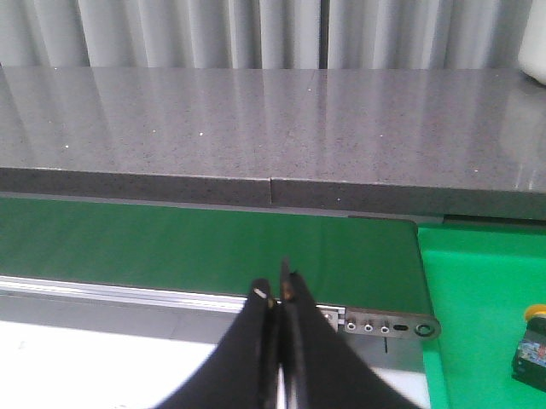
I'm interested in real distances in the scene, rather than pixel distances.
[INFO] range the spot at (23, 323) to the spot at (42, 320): 21 millimetres
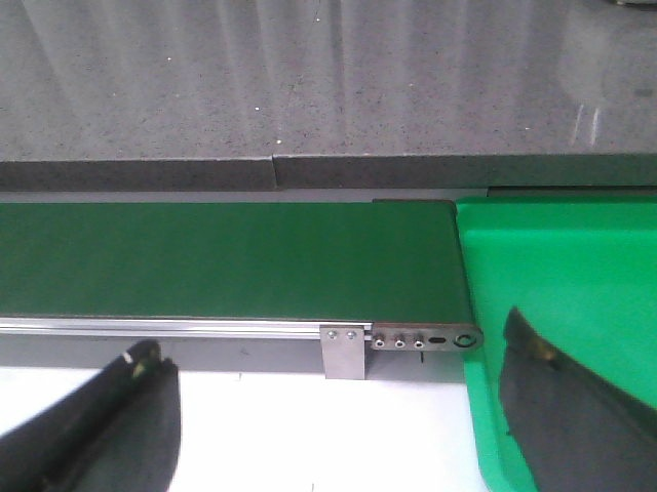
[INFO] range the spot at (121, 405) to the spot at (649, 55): 774 millimetres
